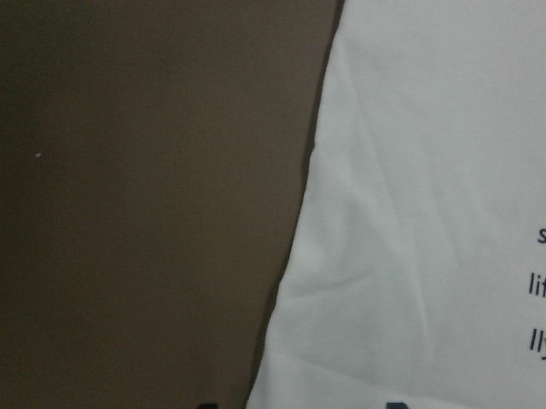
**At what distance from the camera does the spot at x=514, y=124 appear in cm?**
17.3 centimetres.

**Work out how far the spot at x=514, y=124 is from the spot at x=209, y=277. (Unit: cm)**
14.6 centimetres.

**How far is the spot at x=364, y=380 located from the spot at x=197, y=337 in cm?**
6.7 centimetres.

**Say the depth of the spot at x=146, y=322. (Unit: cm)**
15.2 centimetres.

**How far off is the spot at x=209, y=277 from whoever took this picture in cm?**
15.6 centimetres.

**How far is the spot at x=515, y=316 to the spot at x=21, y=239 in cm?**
20.0 centimetres.

